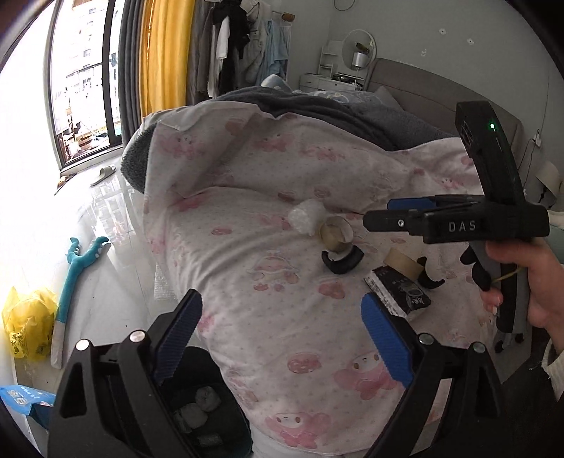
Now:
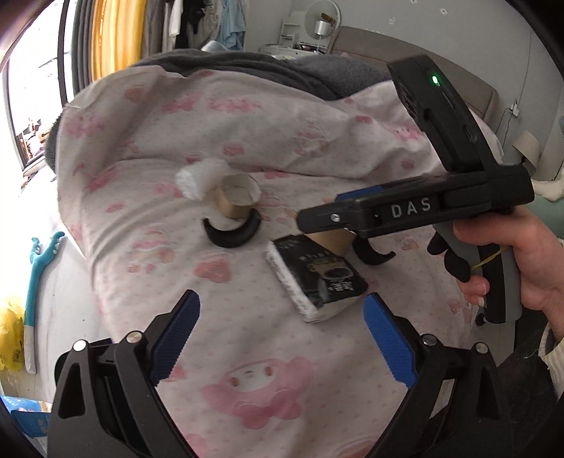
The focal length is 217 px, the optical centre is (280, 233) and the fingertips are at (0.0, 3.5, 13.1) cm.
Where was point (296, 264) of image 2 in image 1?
[391, 286]
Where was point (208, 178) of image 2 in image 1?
[318, 218]
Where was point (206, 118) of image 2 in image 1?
[299, 161]
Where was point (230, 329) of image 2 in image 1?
[351, 330]
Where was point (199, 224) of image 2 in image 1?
[311, 254]
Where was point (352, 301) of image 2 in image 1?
[422, 311]
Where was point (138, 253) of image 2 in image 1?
[262, 274]
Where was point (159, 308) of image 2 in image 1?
[295, 318]
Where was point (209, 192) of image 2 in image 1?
[318, 230]
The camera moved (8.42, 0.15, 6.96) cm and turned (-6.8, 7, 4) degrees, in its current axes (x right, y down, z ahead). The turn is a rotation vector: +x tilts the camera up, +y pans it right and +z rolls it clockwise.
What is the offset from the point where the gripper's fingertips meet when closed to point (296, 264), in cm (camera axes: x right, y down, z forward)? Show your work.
Same point in image 1: (391, 286)
Lens distortion: too large to triangulate
Estimated depth ~ 15.6 cm
Right of the camera = (x - centre x) * depth / focal length = (296 - 280) * 15.6 / 217 = 1.2 cm
Down from the camera = (y - centre y) * depth / focal length = (264 - 233) * 15.6 / 217 = 2.2 cm
From the fingertips = (right, down, depth) - fingertips = (1.2, 2.2, 15.6) - (0.0, 3.5, 13.1) = (1.2, -1.3, 2.5) cm
Between the fingers? no
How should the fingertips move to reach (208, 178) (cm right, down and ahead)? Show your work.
Same point in image 1: (318, 218)
Lens distortion: small
With the camera's turn undone = (318, 218) rotated by (6.8, -7, -4) degrees = (289, 190)
Disparity in x = 289 - 208 = 81 px
Pixels from centre = 289 - 280 = 9 px
Depth = (focal length * move right - pixels from centre * move ahead) / disparity = (217 * 8.42 - 9 * 6.96) / 81 = (1827.14 - 62.64) / 81 = 1764.5 / 81 = 21.8 cm
Right of the camera ~ -7.7 cm
Down from the camera ~ -5.9 cm
From the fingertips = (right, down, depth) - fingertips = (-7.7, -5.9, 21.8) - (0.0, 3.5, 13.1) = (-7.7, -9.4, 8.7) cm
Between the fingers? no
